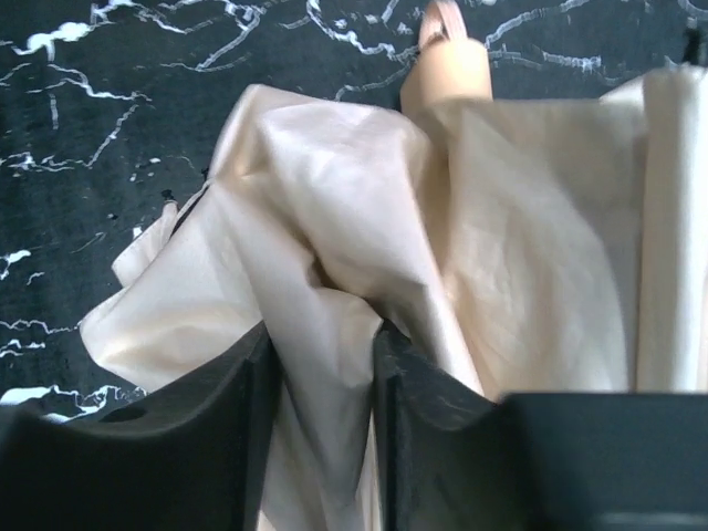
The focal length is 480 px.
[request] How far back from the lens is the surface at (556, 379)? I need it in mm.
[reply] It's 115 millimeters away.
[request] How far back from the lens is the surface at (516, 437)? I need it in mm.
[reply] It's 38 millimeters away.
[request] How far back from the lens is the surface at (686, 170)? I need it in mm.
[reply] It's 102 millimeters away.
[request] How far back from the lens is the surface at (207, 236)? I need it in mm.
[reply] It's 130 millimeters away.
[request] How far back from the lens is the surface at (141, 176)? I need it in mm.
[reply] It's 223 millimeters away.
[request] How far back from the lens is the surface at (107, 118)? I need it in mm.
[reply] It's 222 millimeters away.
